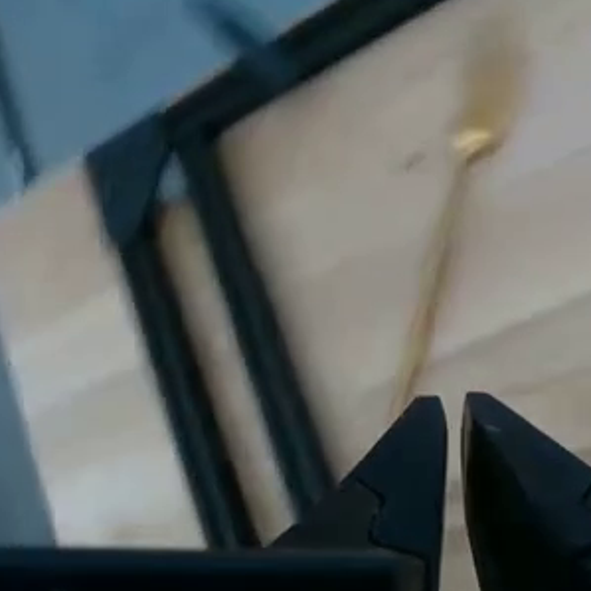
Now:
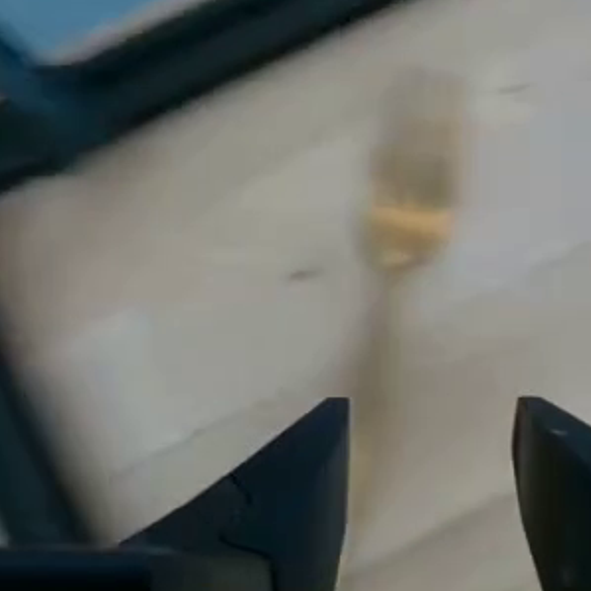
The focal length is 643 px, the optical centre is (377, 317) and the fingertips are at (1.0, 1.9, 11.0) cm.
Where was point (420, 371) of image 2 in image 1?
[487, 225]
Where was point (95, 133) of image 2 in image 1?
[292, 78]
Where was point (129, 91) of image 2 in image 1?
[311, 51]
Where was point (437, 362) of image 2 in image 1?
[499, 218]
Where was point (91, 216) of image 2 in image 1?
[288, 130]
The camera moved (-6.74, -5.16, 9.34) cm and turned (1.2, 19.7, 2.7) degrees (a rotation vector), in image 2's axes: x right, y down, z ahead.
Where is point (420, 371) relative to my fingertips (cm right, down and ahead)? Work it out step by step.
In image 1: (487, 225)
Lens distortion: small
Corrected for the turn = (487, 225) rotated by (-1.2, -19.7, -2.7) degrees = (260, 239)
Shift in x = 260 - 420 = -160 px
Pixels from centre = 260 - 377 = -117 px
Depth = (focal length · move right - pixels from centre · move ahead) / shift = (643 · (-6.74) - (-117) · 9.34) / (-160) = (-4333.82 - (-1092.78)) / (-160) = -3241.04 / (-160) = 20.3 cm
Right of the camera = (x - centre x) · depth / focal length = (420 - 377) · 20.3 / 643 = 1.4 cm
Down from the camera = (y - centre y) · depth / focal length = (371 - 317) · 20.3 / 643 = 1.7 cm
Offset = (right, down, depth) - fingertips = (1.4, 1.7, 20.3) - (1.0, 1.9, 11.0) = (0.4, -0.2, 9.3) cm
Between the fingers? no
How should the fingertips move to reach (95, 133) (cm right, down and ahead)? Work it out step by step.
In image 1: (292, 78)
Lens distortion: small
Corrected for the turn = (292, 78) rotated by (-1.2, -19.7, -2.7) degrees = (35, 77)
Shift in x = 35 - 95 = -60 px
Pixels from centre = 35 - 377 = -342 px
Depth = (focal length · move right - pixels from centre · move ahead) / shift = (643 · (-6.74) - (-342) · 9.34) / (-60) = (-4333.82 - (-3194.28)) / (-60) = -1139.54 / (-60) = 19.0 cm
Right of the camera = (x - centre x) · depth / focal length = (95 - 377) · 19.0 / 643 = -8.3 cm
Down from the camera = (y - centre y) · depth / focal length = (133 - 317) · 19.0 / 643 = -5.4 cm
Offset = (right, down, depth) - fingertips = (-8.3, -5.4, 19.0) - (1.0, 1.9, 11.0) = (-9.3, -7.3, 8.0) cm
Between the fingers? no
